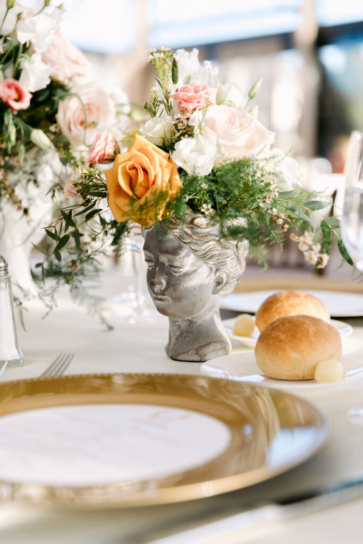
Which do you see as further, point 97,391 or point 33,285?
point 33,285

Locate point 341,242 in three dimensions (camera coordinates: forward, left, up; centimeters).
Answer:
(96, -24, 4)

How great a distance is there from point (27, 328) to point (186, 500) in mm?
855

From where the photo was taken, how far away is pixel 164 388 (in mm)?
694

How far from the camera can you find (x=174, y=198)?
82cm

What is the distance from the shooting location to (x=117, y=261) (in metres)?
2.96

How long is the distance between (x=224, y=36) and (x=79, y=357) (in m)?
8.57

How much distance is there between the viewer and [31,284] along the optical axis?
144cm

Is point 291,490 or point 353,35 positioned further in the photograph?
point 353,35

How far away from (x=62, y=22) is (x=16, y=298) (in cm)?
56

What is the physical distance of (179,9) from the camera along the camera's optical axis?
30.7 feet

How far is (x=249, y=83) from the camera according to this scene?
820 cm

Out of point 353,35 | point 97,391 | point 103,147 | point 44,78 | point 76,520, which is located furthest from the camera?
point 353,35

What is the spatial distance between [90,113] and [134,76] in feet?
29.6

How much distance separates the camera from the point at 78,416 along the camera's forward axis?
635 mm

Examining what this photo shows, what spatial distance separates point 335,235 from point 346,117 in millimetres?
7346

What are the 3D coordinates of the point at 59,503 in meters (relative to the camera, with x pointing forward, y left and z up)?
(0.45, 0.08, -0.16)

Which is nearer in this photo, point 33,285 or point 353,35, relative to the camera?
point 33,285

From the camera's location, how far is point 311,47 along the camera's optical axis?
8.10 meters

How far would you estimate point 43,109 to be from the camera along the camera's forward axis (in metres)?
1.39

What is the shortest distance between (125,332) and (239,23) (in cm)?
833

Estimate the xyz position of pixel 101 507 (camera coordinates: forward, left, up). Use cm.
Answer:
(44, 6, -16)

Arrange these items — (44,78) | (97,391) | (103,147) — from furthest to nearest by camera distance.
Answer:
(44,78)
(103,147)
(97,391)
